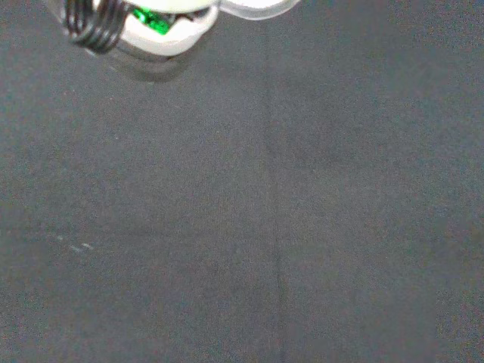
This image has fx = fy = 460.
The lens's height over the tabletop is 22.5 cm.
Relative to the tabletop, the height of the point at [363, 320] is 0.0 cm.
